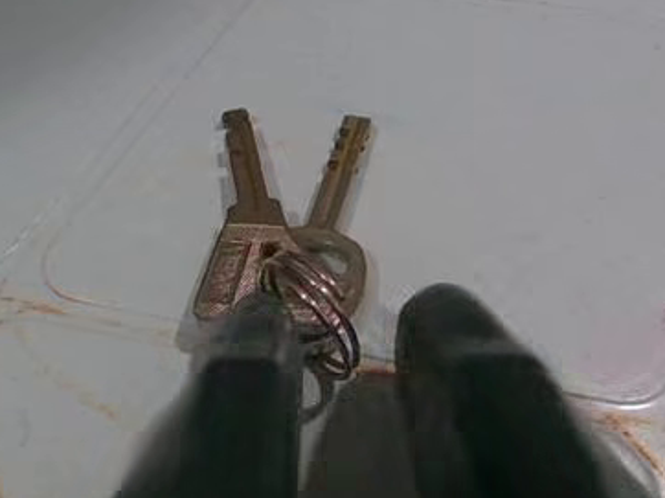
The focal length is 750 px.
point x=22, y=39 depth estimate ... 6.6 inches.
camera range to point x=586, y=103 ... 6.1 inches.
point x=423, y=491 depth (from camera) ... 3.6 inches.
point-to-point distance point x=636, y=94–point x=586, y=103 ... 0.5 inches.
